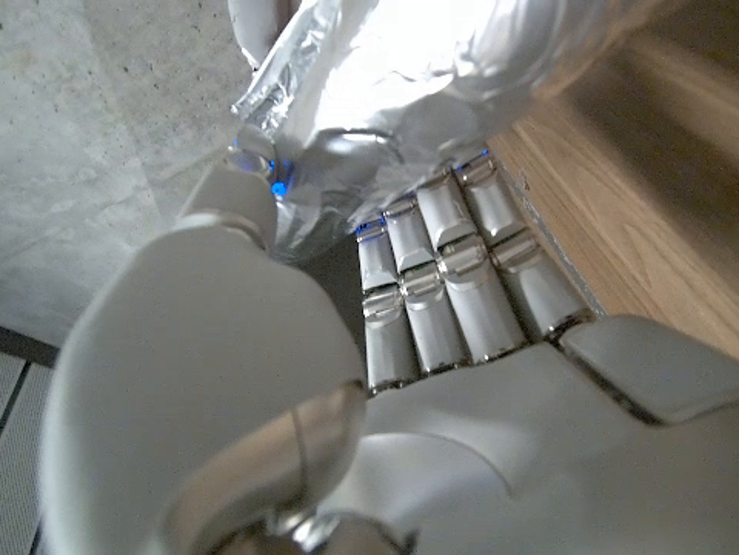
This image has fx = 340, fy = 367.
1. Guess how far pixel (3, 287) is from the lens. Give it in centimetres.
113.0
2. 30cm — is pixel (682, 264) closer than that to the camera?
Yes.
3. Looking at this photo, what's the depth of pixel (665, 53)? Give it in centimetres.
14.0
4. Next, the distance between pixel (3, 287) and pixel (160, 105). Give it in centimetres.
79.7
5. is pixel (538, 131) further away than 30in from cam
No.
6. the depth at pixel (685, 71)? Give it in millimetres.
134
